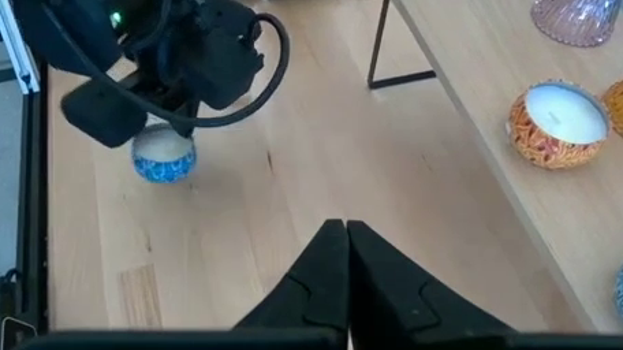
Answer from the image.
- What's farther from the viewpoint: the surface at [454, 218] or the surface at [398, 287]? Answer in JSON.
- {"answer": "surface at [454, 218]"}
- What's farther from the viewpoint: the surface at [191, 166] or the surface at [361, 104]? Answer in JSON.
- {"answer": "surface at [361, 104]"}
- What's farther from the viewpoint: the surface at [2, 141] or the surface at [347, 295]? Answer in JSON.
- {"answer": "surface at [2, 141]"}
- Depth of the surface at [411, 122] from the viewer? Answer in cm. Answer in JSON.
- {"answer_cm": 51.9}
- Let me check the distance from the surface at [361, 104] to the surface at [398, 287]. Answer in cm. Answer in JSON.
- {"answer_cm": 47.3}
